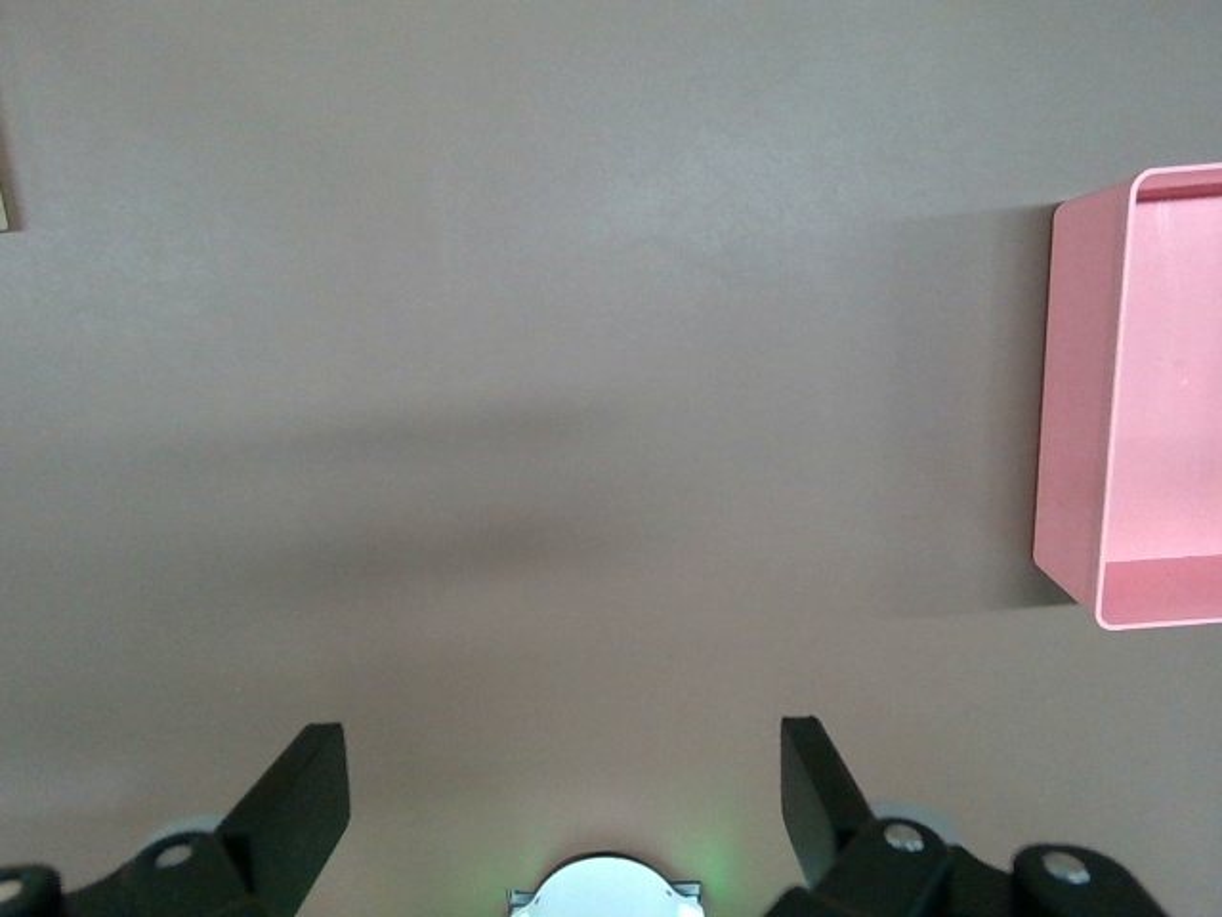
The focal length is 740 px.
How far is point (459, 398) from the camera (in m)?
0.597
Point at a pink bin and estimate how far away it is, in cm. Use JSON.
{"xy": [1131, 438], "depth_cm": 60.0}
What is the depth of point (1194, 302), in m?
0.575
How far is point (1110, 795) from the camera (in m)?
0.680
